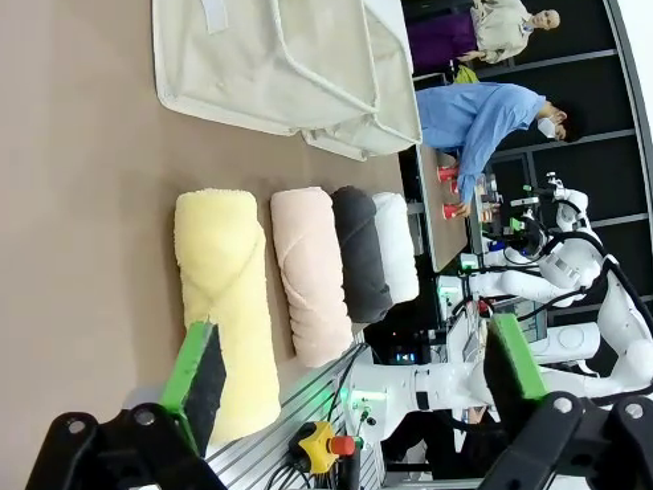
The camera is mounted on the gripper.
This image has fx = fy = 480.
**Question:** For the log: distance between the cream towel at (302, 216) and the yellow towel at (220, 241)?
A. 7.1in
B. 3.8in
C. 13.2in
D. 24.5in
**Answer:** A

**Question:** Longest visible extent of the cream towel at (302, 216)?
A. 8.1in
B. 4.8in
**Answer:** A

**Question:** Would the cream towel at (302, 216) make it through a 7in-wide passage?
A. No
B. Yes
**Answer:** B

